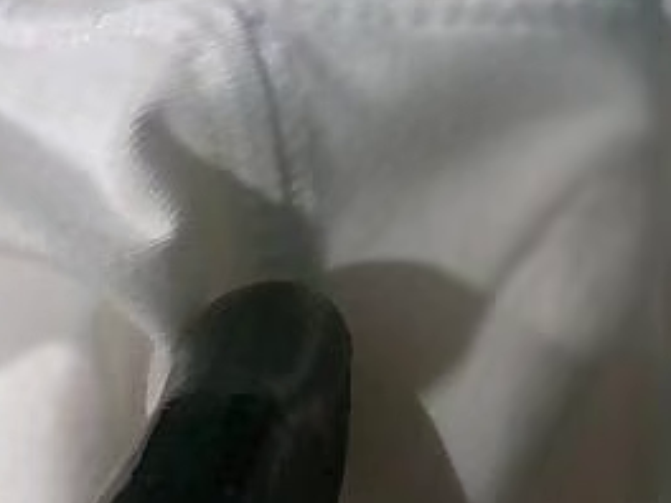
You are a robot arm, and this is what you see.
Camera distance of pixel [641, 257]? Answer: Depth: 11.0 cm.
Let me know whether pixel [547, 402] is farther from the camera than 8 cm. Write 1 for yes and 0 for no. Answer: 1
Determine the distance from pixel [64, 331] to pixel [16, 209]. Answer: My estimate is 1.3 cm.
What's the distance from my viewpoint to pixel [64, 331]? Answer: Estimated at 11.0 cm.
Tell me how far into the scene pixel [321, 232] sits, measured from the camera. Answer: Its depth is about 10.5 cm.
